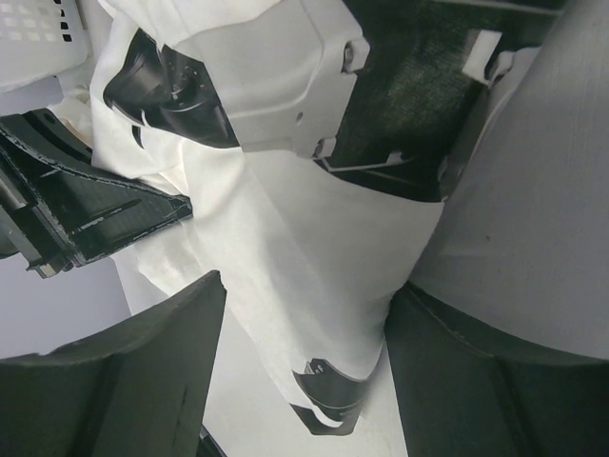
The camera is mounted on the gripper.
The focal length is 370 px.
real distance pixel (x=443, y=346) to pixel (x=63, y=336) = 82.0 centimetres
range offset pixel (x=289, y=427) behind pixel (x=407, y=425) = 16.7 centimetres
range pixel (x=43, y=196) to pixel (x=407, y=425) = 23.3 centimetres
depth diff pixel (x=63, y=336) - pixel (x=443, y=346) = 63.2 centimetres
pixel (x=43, y=196) depth estimate = 22.3 centimetres
